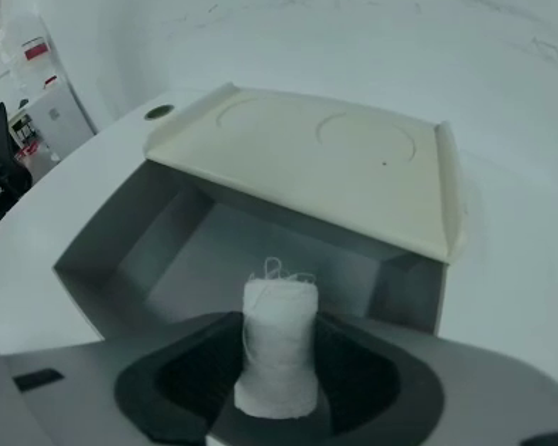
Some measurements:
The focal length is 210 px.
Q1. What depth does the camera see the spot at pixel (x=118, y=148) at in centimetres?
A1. about 30.2 cm

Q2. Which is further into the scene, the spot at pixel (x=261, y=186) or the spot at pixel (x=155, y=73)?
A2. the spot at pixel (x=155, y=73)

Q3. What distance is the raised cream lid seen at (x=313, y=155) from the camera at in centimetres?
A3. about 13.7 cm

